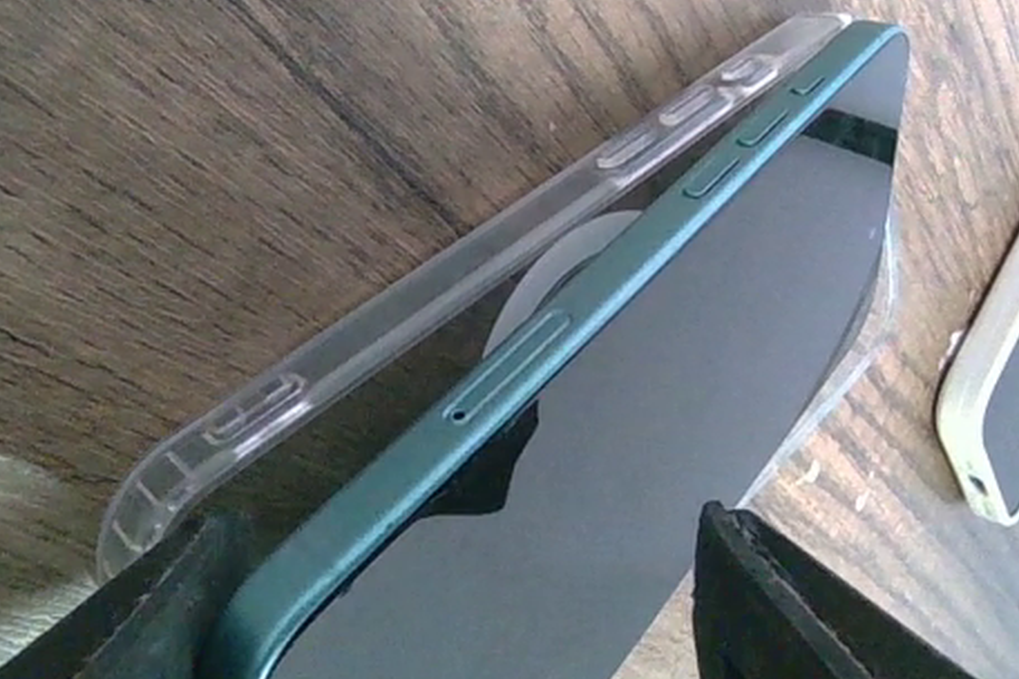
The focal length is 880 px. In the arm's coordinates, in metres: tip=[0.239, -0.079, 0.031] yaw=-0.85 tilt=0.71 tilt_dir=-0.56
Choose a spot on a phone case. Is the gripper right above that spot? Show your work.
Phone case: pixel (984, 351)
Going straight down, the gripper lands at: (459, 557)
Gap right in the picture ≈ 0.199 m
Gap up in the picture ≈ -0.030 m, after correcting for the viewing angle (in raw pixels, the point is above the landing spot)
Picture right, in the arm's axes = (cos(yaw), sin(yaw)) = (cos(-0.85), sin(-0.85)) = (0.660, -0.751)
Picture up, in the arm's axes = (-sin(yaw), cos(yaw)) = (0.751, 0.660)
Move = gap right × picture right + gap up × picture up = 0.199 × (0.660, -0.751) + (-0.030) × (0.751, 0.660) = (0.109, -0.169) m
Target = tip + move = (0.239, -0.079) + (0.109, -0.169) = (0.348, -0.248) m
Distance to move = √(0.109² + (-0.169)²) = 0.201 m
Lined up (within 0.02 m)? 0.201 ≥ 0.02, so no
